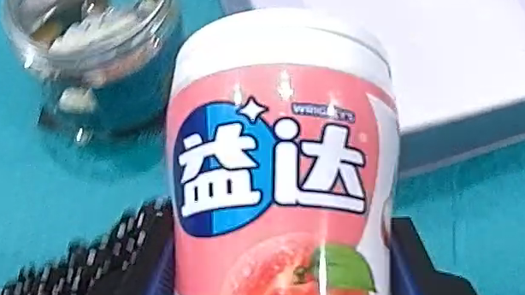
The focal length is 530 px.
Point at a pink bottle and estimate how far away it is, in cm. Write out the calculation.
Pixel: (283, 128)
Edges: (176, 219), (389, 219)
Size in the image = 389 - 176 = 213 px
Actual size ≈ 4.1 cm
Distance from the camera = focal length × actual size / size in the image = 530 × 4.1 / 213 = 10.2 cm
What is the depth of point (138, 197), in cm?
24.1
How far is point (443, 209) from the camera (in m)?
0.245
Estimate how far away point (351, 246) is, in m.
0.090
